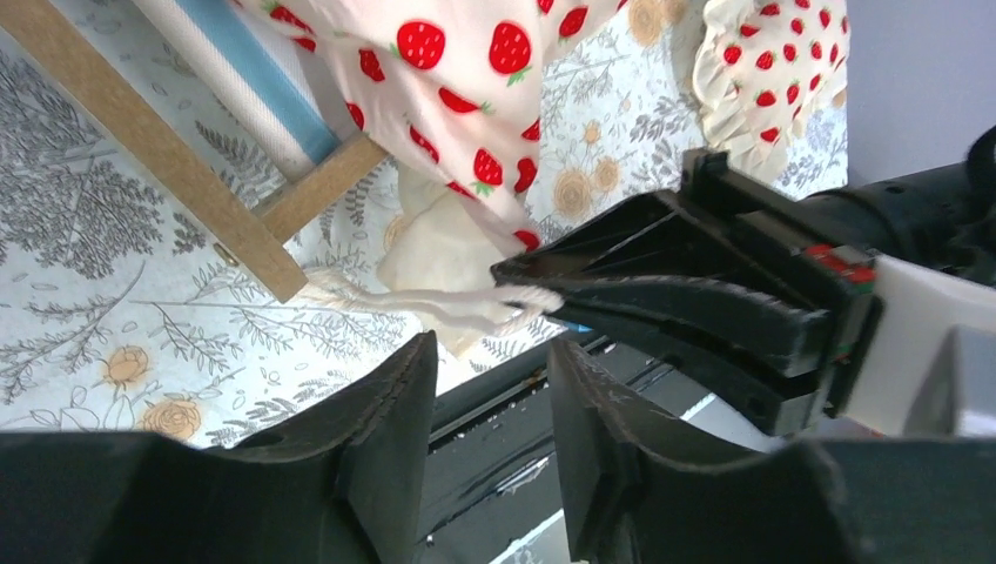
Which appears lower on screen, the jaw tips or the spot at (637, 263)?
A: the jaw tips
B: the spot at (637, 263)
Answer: A
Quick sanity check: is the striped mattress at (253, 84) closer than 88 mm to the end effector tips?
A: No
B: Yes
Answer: A
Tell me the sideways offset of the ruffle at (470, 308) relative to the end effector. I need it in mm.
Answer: 11 mm to the left
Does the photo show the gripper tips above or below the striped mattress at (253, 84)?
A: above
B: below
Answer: B
